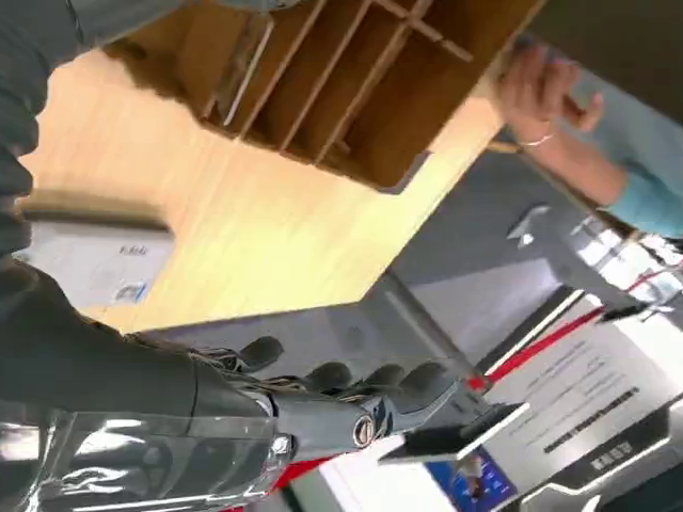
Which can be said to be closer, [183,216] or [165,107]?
[165,107]

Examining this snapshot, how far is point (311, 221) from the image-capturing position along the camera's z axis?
546 millimetres

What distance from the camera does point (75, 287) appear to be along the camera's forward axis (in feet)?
1.193

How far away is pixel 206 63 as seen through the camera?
25.9 cm

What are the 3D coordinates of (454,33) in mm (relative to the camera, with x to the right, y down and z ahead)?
(70, -139, 289)

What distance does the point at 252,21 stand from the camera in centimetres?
22.8

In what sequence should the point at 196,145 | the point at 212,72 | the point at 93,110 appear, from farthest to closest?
the point at 196,145 > the point at 93,110 > the point at 212,72

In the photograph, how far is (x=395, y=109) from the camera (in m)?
0.318

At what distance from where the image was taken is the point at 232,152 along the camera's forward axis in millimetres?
403

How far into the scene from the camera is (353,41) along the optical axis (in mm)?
274

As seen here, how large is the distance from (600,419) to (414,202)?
647.9 centimetres

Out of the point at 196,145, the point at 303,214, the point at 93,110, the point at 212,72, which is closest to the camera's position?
the point at 212,72

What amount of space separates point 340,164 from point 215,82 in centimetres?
10.0

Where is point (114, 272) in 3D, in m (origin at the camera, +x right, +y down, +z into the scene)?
(-0.188, 0.014, 0.379)

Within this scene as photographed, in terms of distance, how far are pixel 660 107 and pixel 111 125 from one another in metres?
0.366

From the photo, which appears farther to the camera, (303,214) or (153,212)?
(303,214)

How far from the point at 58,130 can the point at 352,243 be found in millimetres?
400

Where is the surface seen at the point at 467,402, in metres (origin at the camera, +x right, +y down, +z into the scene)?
(0.409, 0.476, 1.493)

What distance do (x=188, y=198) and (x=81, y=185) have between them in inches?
3.51

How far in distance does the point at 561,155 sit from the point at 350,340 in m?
1.157

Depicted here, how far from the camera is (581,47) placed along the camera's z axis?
1.147 feet

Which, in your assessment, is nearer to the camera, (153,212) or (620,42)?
(620,42)

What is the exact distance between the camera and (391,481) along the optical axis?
341.5 cm
